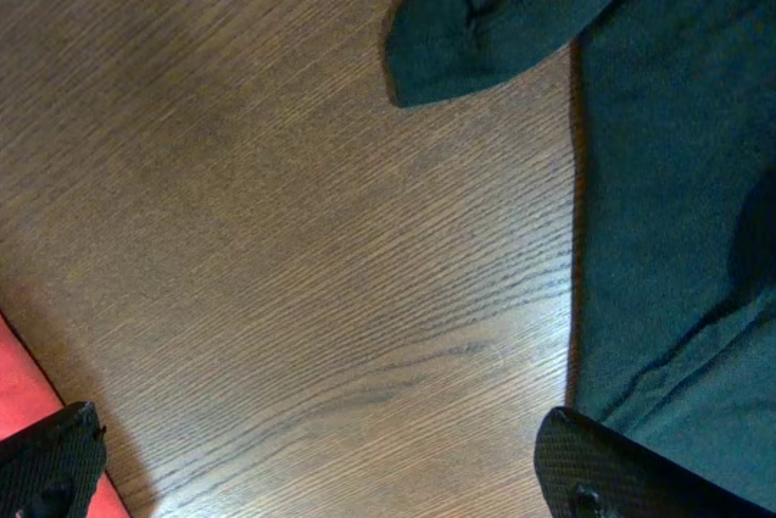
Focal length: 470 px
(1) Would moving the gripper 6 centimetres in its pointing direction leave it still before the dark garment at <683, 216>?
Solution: Yes.
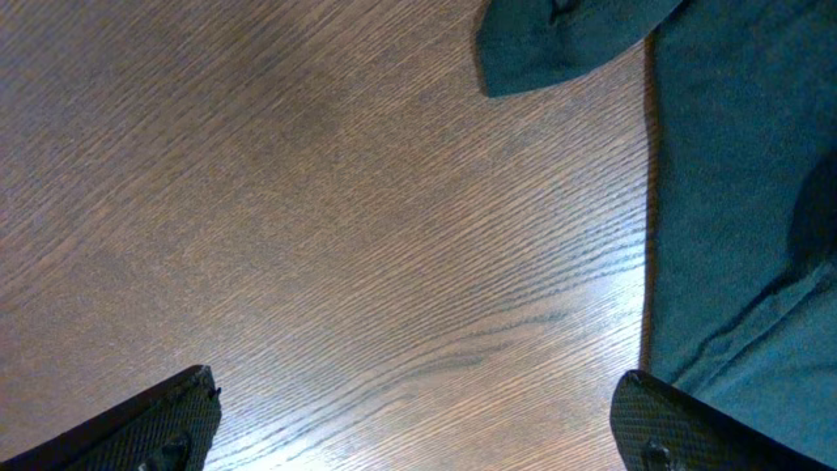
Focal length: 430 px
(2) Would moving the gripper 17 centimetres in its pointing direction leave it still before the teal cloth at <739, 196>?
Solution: No.
